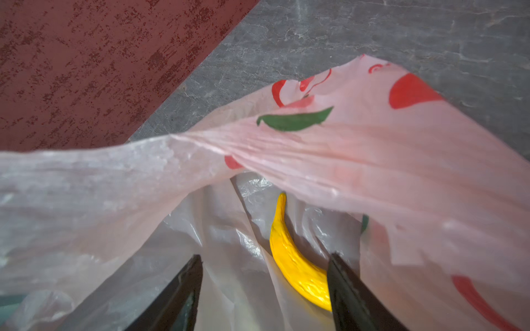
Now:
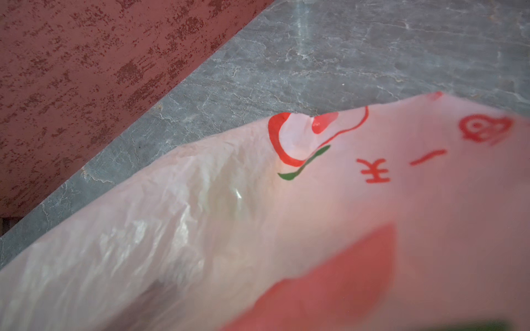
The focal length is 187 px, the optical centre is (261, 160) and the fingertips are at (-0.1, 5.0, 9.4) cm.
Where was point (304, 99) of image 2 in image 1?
[299, 71]
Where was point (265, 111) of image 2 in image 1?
[269, 83]
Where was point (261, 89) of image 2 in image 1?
[266, 66]
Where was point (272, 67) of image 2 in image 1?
[273, 46]
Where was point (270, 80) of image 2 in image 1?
[273, 58]
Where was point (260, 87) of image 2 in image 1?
[264, 64]
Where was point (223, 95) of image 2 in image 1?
[235, 73]
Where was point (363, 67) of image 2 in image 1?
[347, 41]
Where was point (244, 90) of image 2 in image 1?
[252, 68]
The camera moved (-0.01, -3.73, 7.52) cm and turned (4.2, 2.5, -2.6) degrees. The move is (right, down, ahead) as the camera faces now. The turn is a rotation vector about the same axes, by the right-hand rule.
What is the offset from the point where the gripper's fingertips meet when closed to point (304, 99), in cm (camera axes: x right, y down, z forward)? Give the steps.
In image 1: (299, 71)
Lens distortion: small, but non-square pixels can throw off triangulation
Depth: about 24.4 cm
Right of the camera: about 5.5 cm
Down from the camera: about -7.4 cm
From the fingertips = (right, down, depth) - fingertips = (5.5, -7.4, 24.4) - (-0.1, 5.0, 9.4) = (5.6, -12.4, 15.0) cm
Between the fingers? no
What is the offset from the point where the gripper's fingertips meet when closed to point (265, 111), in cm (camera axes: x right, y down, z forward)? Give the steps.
In image 1: (269, 83)
Lens distortion: small, but non-square pixels can throw off triangulation
Depth: about 25.3 cm
Right of the camera: about 0.5 cm
Down from the camera: about -6.3 cm
From the fingertips = (right, down, depth) - fingertips = (0.5, -6.3, 25.3) - (-0.1, 5.0, 9.4) = (0.6, -11.3, 15.9) cm
Between the fingers? no
